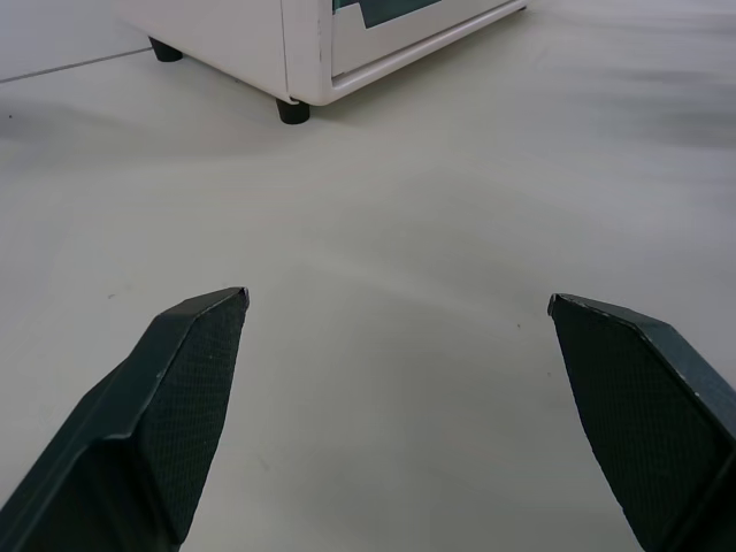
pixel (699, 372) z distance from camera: 2.5 in
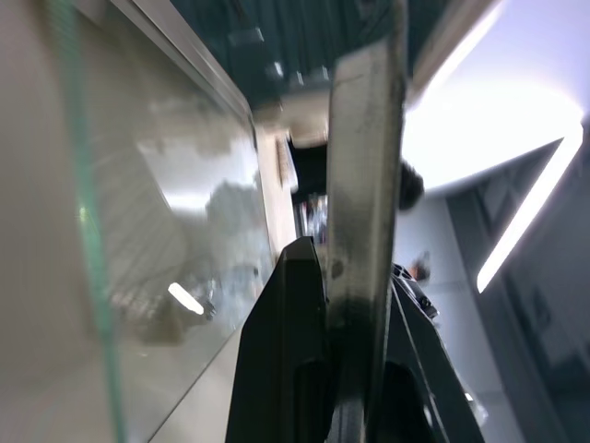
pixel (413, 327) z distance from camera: 2.6 in
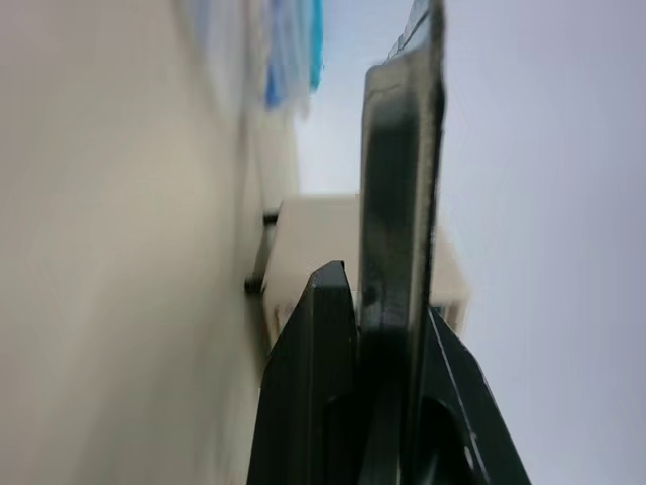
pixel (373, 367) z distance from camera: 2.4 in
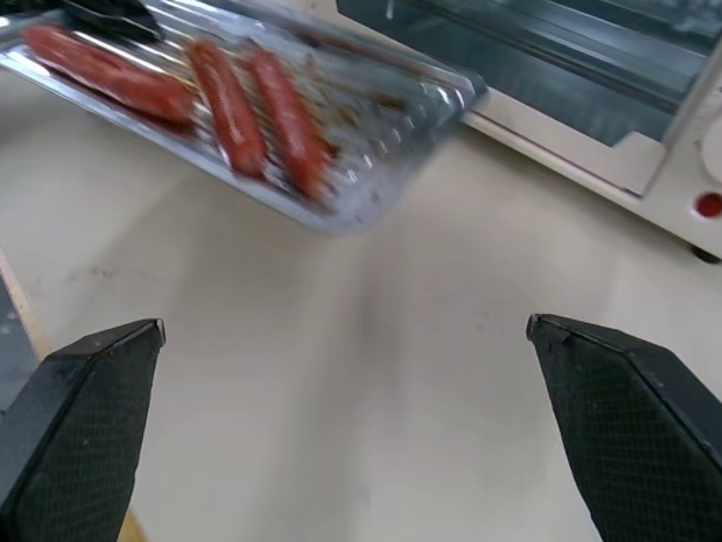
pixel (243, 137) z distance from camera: 9.0 in
